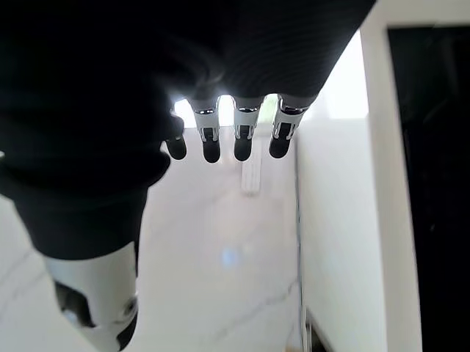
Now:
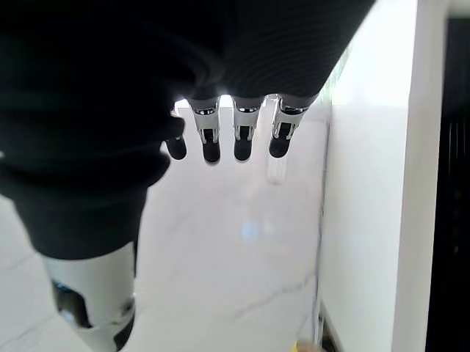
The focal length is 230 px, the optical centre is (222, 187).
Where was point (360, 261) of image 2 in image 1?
[337, 252]
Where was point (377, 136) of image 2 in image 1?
[338, 134]
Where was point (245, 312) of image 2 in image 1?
[230, 330]
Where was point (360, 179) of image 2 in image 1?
[328, 177]
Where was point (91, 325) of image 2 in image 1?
on the gripper
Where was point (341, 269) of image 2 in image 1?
[320, 268]
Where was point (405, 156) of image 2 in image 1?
[363, 143]
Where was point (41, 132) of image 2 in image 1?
on the gripper
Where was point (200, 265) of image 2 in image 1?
[180, 285]
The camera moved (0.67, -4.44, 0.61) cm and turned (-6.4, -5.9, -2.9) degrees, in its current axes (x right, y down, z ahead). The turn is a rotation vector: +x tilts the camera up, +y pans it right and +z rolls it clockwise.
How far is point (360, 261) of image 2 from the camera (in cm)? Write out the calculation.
Match in image 1: (337, 252)
Lens distortion: small
Without the rotation = (337, 252) rotated by (6.4, 5.9, 2.9) degrees = (362, 234)
Parallax in y = 234 − 261 = -27 px
Pixels from centre = 234 − 187 = 47 px
Depth = (focal length × move down − pixels from centre × move ahead) ÷ parallax = (230 × (-4.44) − 47 × 0.61) ÷ (-27) = (-1021.2 − 28.67) ÷ (-27) = -1049.87 ÷ (-27) = 38.9 cm
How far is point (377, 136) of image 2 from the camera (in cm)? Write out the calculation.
Match in image 1: (338, 134)
Lens distortion: small
Without the rotation = (338, 134) rotated by (6.4, 5.9, 2.9) degrees = (378, 109)
Parallax in y = 109 − 136 = -27 px
Pixels from centre = 109 − 187 = -78 px
Depth = (focal length × move down − pixels from centre × move ahead) ÷ parallax = (230 × (-4.44) − (-78) × 0.61) ÷ (-27) = (-1021.2 − (-47.58)) ÷ (-27) = -973.62 ÷ (-27) = 36.1 cm
